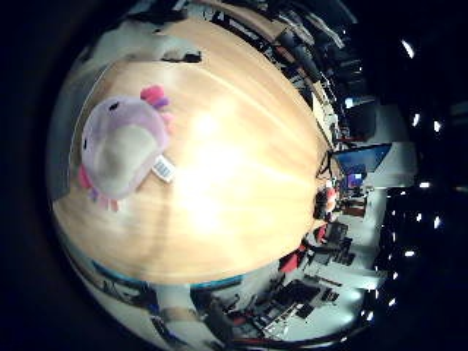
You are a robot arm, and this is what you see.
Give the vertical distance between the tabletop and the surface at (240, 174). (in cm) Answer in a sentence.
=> Its height is 0.0 cm.
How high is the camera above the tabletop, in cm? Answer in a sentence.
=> The camera is at 19.9 cm.
